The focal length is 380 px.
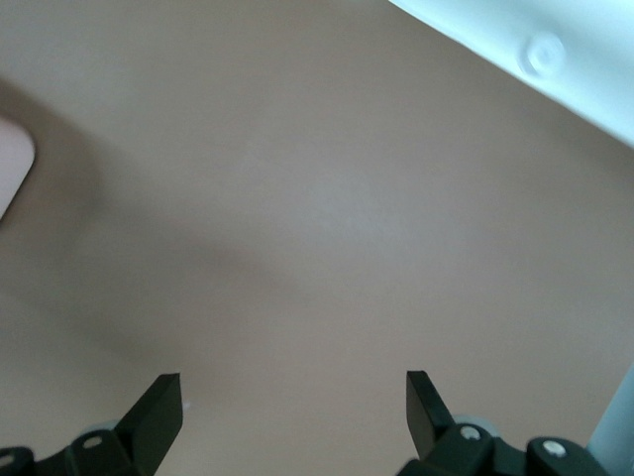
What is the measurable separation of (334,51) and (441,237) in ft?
1.115

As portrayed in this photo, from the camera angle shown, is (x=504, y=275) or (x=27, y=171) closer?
(x=27, y=171)

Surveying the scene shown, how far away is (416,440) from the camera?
0.446 feet

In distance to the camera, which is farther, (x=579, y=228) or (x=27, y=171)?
(x=579, y=228)

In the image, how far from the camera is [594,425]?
669 mm

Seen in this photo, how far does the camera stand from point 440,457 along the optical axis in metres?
0.094

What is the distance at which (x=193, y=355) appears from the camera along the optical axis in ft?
2.011

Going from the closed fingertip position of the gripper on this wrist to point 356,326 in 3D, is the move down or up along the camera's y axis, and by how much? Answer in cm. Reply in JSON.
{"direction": "down", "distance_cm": 8.3}

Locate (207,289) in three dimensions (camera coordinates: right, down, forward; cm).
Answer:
(-17.7, 7.8, 60.6)

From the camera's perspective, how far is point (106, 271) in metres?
0.593

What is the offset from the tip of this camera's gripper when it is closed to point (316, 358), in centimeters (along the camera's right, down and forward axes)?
(0.6, 13.5, 46.4)

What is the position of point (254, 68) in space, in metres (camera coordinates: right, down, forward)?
(-0.100, -0.262, 0.585)

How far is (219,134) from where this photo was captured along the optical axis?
1.933 ft

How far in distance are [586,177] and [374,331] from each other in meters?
0.438

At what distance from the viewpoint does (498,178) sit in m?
0.625

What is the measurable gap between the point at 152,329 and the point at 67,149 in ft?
0.997

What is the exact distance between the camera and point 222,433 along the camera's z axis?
626 mm

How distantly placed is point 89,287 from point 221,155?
0.290m

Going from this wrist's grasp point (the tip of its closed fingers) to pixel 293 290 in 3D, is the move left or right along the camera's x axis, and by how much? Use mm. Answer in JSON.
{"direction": "left", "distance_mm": 30}

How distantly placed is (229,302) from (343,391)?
0.238m

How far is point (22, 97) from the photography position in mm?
564

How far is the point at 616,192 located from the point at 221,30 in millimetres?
695

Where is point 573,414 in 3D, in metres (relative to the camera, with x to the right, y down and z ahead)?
(0.444, 0.305, 0.665)

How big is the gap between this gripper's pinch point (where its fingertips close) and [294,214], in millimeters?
455

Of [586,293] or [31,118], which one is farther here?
[586,293]
